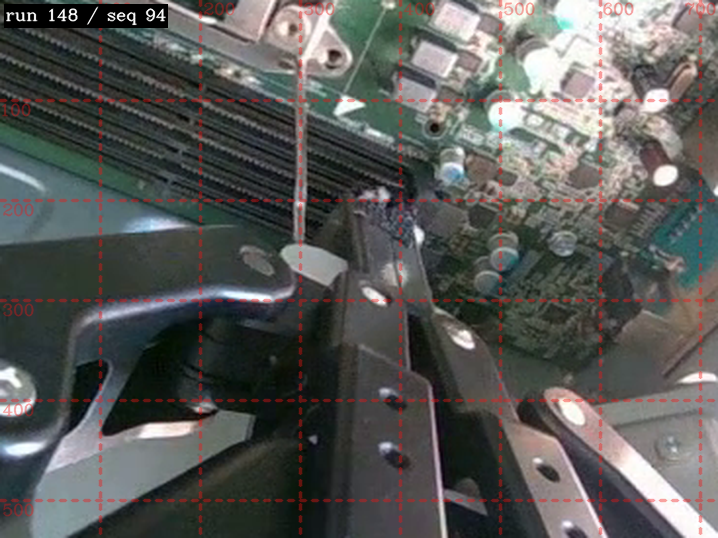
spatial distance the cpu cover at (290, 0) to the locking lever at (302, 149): 38 mm
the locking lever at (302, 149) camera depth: 205 mm
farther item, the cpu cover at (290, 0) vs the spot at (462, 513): the cpu cover at (290, 0)
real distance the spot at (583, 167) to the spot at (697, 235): 36 mm
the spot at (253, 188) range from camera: 218 mm
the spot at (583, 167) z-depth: 212 mm
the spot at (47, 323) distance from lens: 80 mm
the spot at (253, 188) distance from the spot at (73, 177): 53 mm
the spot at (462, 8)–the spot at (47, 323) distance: 133 mm
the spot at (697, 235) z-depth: 215 mm
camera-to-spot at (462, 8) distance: 181 mm
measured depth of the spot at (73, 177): 220 mm
